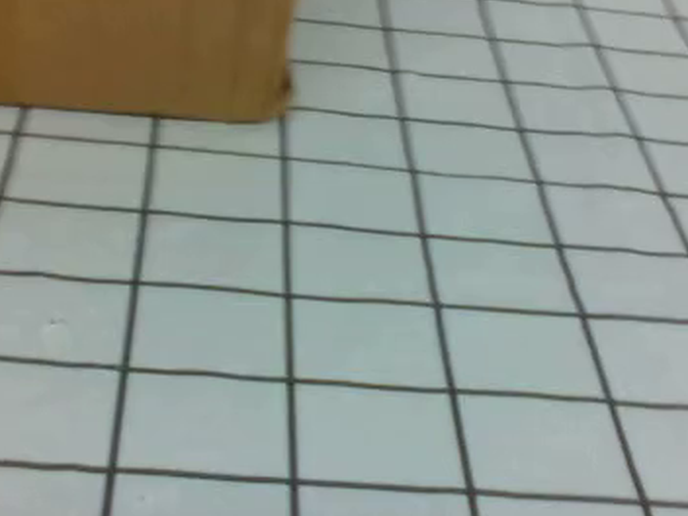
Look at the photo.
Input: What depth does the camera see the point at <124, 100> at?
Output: The camera is 43.4 centimeters from the point at <124, 100>.
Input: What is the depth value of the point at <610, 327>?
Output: It's 38.3 centimeters away.
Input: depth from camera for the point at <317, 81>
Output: Depth: 48.5 centimeters.
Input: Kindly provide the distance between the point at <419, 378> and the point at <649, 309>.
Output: 9.1 centimeters
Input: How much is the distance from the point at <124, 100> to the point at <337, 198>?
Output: Straight line: 8.7 centimeters.
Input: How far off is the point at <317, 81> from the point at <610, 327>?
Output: Just about 16.8 centimeters.
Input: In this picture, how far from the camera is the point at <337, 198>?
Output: 41.8 centimeters or so.
